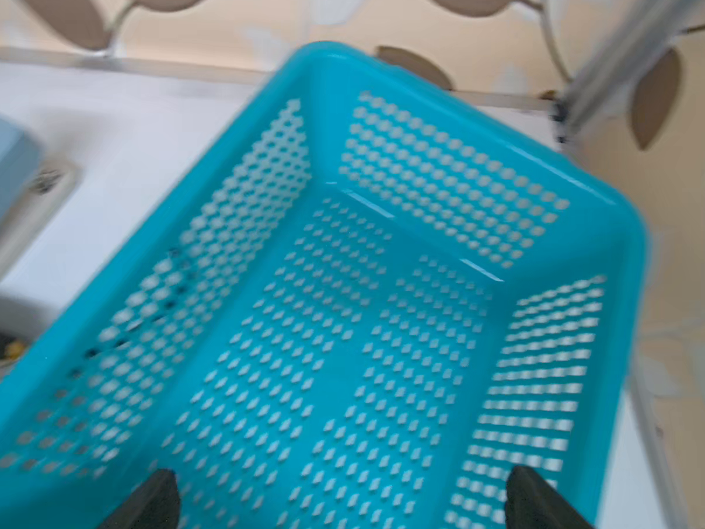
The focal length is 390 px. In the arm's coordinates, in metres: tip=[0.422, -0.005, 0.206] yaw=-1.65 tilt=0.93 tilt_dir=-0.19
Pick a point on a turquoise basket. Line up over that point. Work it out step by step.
Turquoise basket: at (433, 180)
Going straight down, the gripper lands at: (291, 479)
Error right in the image ≈ 0.099 m
Error up in the image ≈ 0.195 m
Image right, in the arm's axes = (cos(yaw), sin(yaw)) = (cos(-1.65), sin(-1.65)) = (-0.079, -0.997)
Image up, in the arm's axes = (-sin(yaw), cos(yaw)) = (0.997, -0.079)
Move = error right * image right + error up * image up = 0.099 * (-0.079, -0.997) + 0.195 * (0.997, -0.079) = (0.187, -0.114) m
Goal = tip + move = (0.422, -0.005) + (0.187, -0.114) = (0.609, -0.119) m
Distance to move = sqrt(0.187^2 + (-0.114)^2) = 0.219 m
Already lined up (within 0.02 m)? 0.219 >= 0.02, so no
